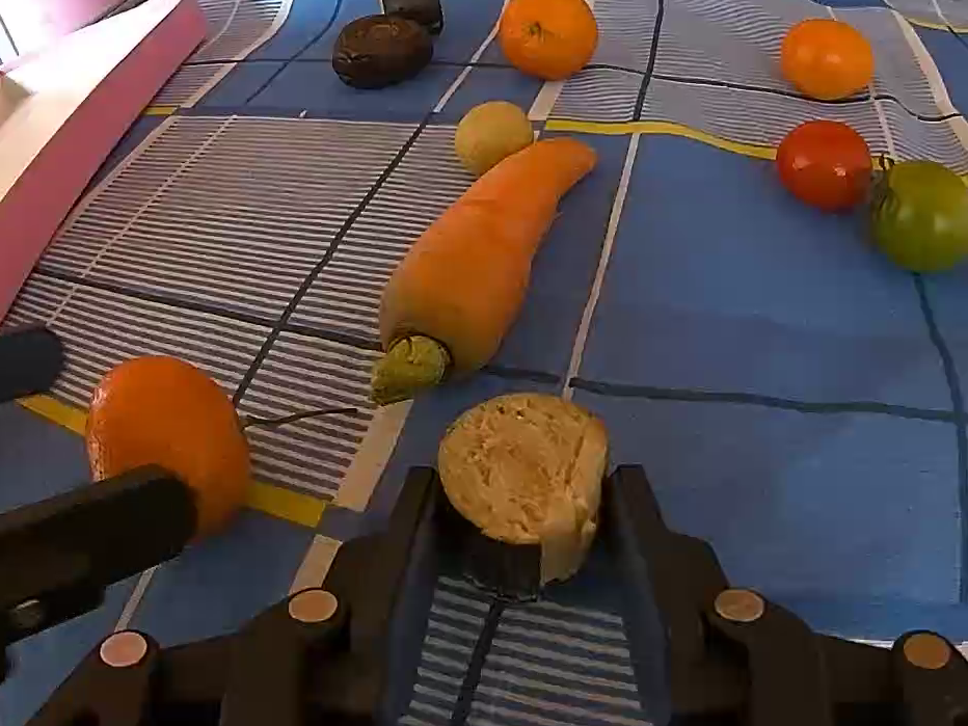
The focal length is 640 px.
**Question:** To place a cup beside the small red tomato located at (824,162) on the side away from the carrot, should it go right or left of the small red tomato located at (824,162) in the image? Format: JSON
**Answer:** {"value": "right"}

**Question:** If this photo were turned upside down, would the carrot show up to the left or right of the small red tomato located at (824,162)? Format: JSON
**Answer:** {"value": "right"}

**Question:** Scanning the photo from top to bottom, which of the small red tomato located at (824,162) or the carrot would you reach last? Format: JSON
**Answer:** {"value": "the carrot"}

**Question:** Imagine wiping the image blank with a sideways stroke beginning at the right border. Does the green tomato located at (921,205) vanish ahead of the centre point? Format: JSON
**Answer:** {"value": "yes"}

